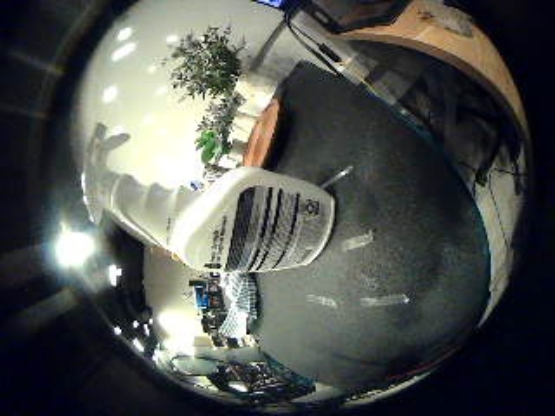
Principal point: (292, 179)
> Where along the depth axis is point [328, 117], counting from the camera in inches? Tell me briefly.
It's about 7.8 inches away.
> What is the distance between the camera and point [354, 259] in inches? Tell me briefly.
Looks like 4.3 inches.
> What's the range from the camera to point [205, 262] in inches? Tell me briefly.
Maybe 3.0 inches.
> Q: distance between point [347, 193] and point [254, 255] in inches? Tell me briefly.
Roughly 4.5 inches in a straight line.
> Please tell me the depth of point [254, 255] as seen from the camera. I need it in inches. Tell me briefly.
The camera is 3.8 inches from point [254, 255].
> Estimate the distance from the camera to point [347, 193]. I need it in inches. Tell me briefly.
That's 5.5 inches.
